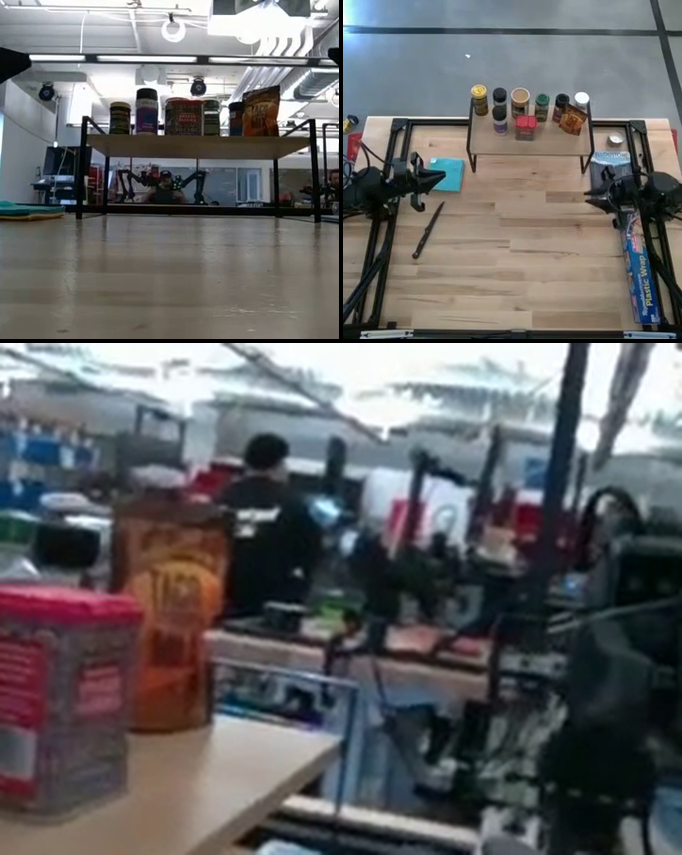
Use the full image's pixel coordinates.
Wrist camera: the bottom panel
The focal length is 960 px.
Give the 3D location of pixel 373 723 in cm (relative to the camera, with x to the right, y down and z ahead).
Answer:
(8.7, 33.3, 252.9)

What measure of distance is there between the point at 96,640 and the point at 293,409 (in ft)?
15.993

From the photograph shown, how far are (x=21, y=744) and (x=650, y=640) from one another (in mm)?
374

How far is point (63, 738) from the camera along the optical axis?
0.353 m

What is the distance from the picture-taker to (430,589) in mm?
2671

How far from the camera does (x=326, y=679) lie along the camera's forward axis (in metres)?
2.403

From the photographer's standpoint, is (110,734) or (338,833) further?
(338,833)

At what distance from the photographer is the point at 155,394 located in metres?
5.201

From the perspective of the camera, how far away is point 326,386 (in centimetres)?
507.7

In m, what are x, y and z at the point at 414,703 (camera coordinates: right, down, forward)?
(0.182, 0.257, 2.341)

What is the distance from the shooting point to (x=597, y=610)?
615mm

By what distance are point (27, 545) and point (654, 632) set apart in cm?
35.4

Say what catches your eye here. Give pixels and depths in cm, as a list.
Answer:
- red box (43, 691): 34.7 cm

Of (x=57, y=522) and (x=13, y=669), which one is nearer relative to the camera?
(x=13, y=669)

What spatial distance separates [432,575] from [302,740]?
7.079 ft

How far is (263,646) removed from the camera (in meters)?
2.480

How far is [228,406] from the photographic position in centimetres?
517.8

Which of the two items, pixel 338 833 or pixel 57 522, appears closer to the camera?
pixel 57 522
